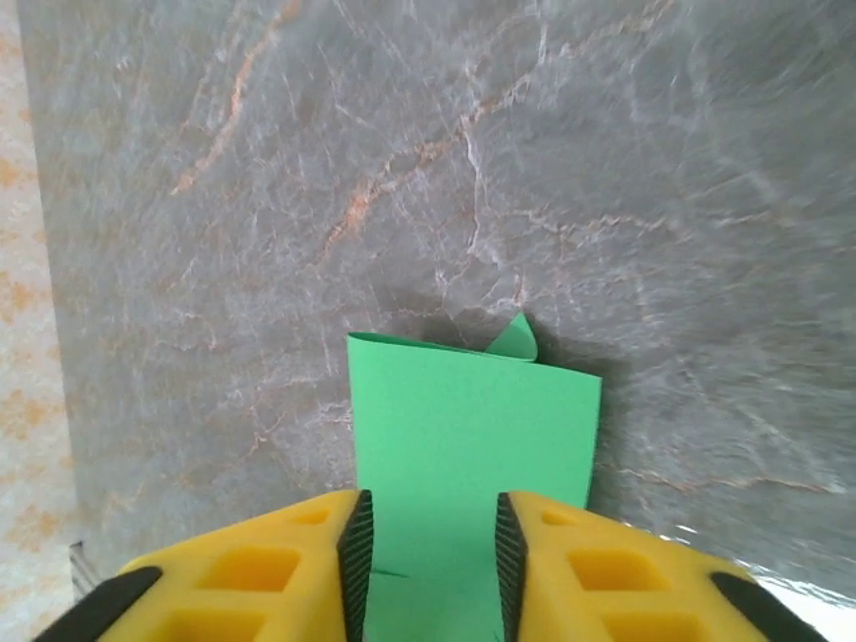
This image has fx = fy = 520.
(1) How far do the fingertips need to slide left or right to match up with the green paper at pixel [459, 427]? A rough figure will do.
Solution: 8 millimeters to the right.
(2) How much more must the gripper move forward for its fingers to be level with the green paper at pixel [459, 427]? A rough figure will do.
Solution: 67 millimeters.
